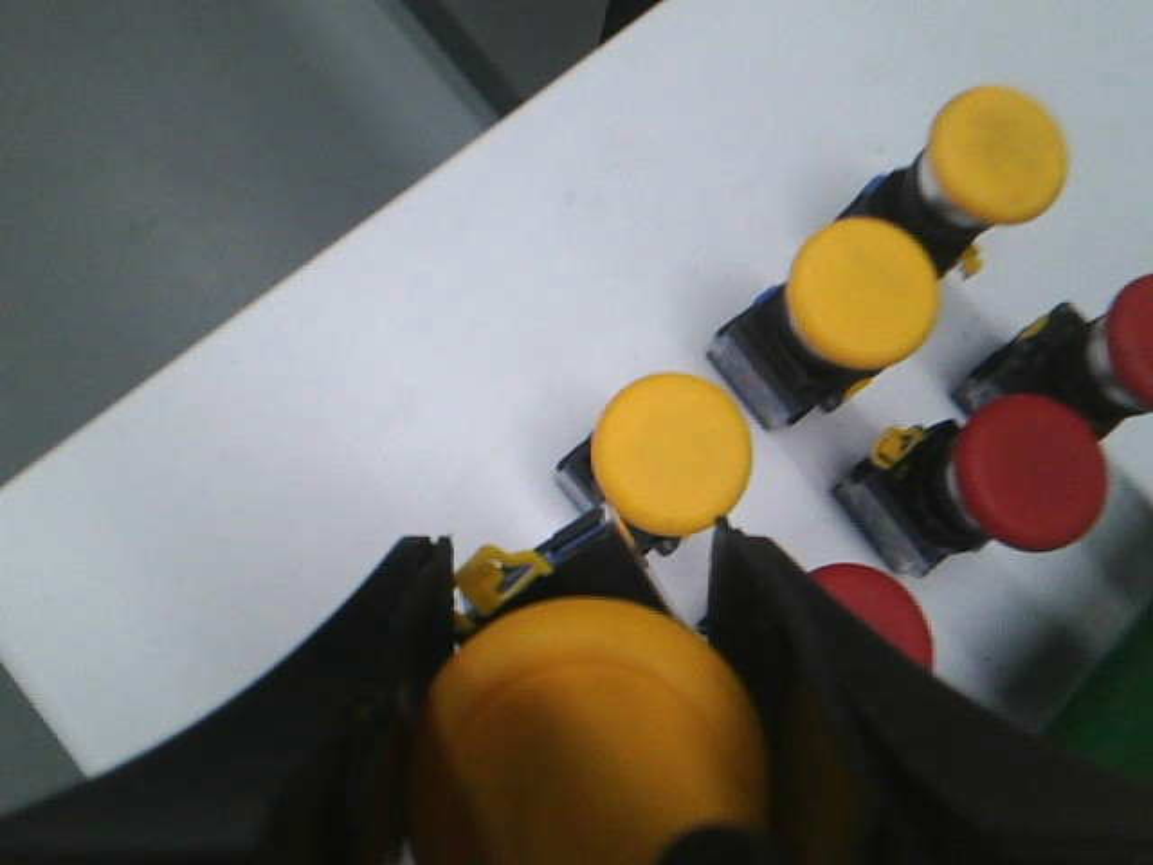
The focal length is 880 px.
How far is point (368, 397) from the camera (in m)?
0.274
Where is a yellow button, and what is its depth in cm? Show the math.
Position in the image: (671, 440)
Opposite edges: (671, 373), (671, 536)
Apparent size = 536 - 373 = 163 px
True size ≈ 3.8 cm
Distance = focal length · true size / apparent size = 880 · 3.8 / 163 = 20.5 cm
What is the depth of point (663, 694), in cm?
9.5
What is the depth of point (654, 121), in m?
0.307
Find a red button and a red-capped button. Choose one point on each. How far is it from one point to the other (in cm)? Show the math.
Red button: pixel (1123, 310), depth ≈ 22.6 cm
Red-capped button: pixel (1027, 460), depth ≈ 21.3 cm
Offset across the image ≈ 4.8 cm
Depth offset = 22.6 - 21.3 = 1.3 cm
Distance = √(offset across the image² + depth offset²) = √(4.8² + 1.3²) = 5.0 cm
